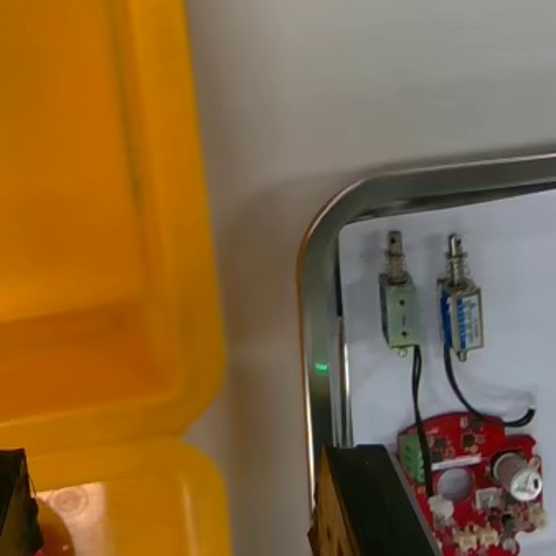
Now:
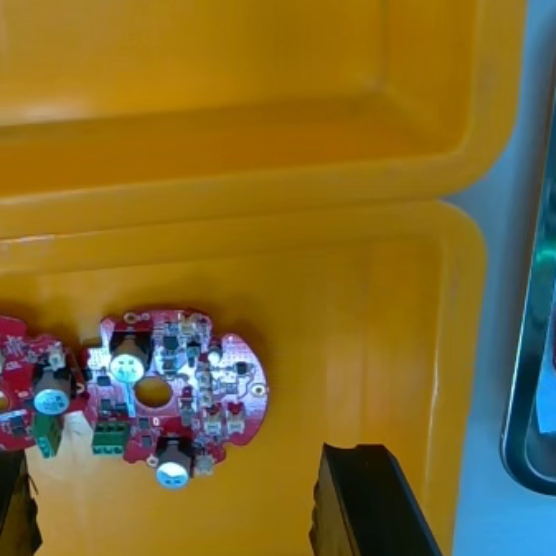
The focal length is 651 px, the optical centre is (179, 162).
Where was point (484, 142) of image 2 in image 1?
[198, 383]
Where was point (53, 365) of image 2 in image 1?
out of view
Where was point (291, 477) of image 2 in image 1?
out of view
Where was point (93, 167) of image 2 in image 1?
out of view
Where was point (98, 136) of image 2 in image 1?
out of view
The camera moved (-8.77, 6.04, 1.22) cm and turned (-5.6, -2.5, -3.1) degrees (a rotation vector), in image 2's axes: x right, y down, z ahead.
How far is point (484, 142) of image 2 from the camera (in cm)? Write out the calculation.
Same point in image 1: (198, 383)
Lens distortion: small
Without the rotation = (198, 383) rotated by (5.6, 2.5, 3.1) degrees = (216, 316)
Disparity in x = 216 - 484 = -268 px
Pixels from centre = 216 - 179 = 37 px
Depth = (focal length * move right - pixels from centre * move ahead) / disparity = (651 * (-8.77) - 37 * 1.22) / (-268) = (-5709.27 - 45.14) / (-268) = -5754.41 / (-268) = 21.5 cm
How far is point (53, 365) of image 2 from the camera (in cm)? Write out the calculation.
Same point in image 1: out of view, so can't triangulate
Estimated depth ~ 28.8 cm
